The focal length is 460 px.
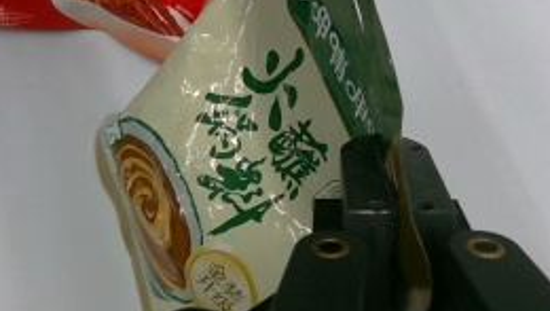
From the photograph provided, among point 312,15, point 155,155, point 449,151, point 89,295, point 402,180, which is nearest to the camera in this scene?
point 402,180

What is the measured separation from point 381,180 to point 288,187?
4.7 centimetres

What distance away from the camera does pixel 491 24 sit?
0.252 m

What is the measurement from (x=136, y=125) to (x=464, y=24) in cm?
19.0

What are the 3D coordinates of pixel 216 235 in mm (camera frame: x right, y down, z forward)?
(-18, 25, 150)

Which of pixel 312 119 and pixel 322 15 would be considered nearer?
pixel 322 15

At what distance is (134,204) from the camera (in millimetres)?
175

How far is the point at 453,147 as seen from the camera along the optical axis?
0.226 meters

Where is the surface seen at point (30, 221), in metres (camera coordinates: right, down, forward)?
(-0.102, 0.028, 0.212)

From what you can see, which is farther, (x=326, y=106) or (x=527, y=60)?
(x=527, y=60)

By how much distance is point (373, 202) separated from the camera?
81 millimetres

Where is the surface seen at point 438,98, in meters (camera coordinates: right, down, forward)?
(0.087, -0.030, 0.235)

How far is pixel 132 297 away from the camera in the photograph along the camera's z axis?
202mm

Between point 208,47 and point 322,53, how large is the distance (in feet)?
0.159

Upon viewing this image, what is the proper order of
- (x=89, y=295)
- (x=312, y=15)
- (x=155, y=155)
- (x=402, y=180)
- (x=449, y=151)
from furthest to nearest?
(x=449, y=151), (x=89, y=295), (x=155, y=155), (x=312, y=15), (x=402, y=180)

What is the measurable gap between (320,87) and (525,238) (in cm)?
15.5

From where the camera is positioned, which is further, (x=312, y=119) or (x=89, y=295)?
(x=89, y=295)

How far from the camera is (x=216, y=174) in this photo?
0.146 metres

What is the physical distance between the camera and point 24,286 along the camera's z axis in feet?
0.667

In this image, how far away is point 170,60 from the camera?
0.155 m

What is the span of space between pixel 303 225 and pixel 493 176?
0.137 meters

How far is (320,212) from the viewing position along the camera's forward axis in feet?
0.298
